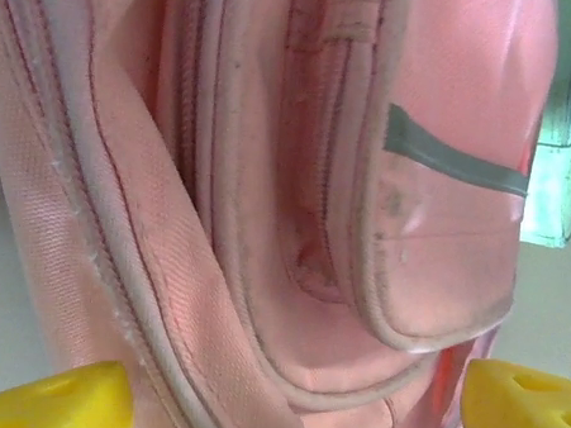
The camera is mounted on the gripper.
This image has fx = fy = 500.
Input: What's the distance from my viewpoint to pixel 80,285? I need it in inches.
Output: 3.5 inches
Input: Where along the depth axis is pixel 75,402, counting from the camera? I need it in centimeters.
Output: 7.6 centimeters
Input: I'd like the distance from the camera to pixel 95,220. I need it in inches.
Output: 3.2 inches
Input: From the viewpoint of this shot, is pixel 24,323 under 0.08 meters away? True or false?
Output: false
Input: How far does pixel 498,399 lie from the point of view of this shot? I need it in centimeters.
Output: 7.9 centimeters
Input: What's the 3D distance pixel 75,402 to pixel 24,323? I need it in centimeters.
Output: 6.7 centimeters
